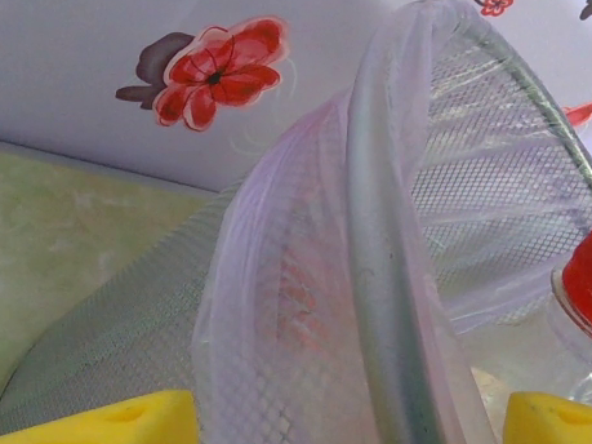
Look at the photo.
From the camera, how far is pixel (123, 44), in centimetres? 30 cm
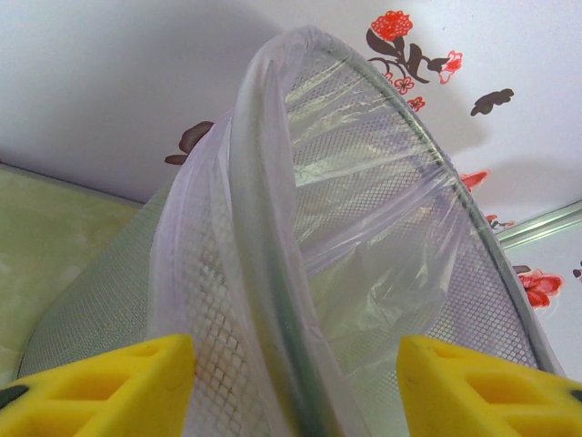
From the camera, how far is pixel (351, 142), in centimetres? 25 cm
